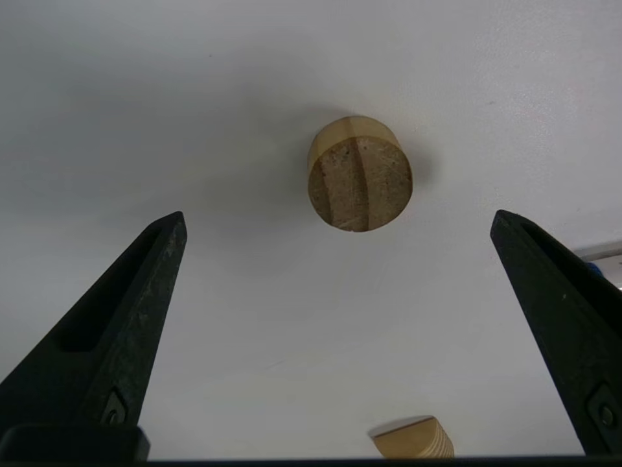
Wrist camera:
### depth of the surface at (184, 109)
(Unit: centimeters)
13.7 centimeters or so.

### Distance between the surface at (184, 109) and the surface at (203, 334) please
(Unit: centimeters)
10.0 centimeters or so.

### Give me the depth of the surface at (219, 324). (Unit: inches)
Approximately 7.3 inches.

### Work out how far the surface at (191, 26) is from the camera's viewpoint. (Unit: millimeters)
About 125 millimeters from the camera.

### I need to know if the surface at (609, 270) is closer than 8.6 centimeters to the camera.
No

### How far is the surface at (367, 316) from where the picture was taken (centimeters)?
That's 18.2 centimeters.

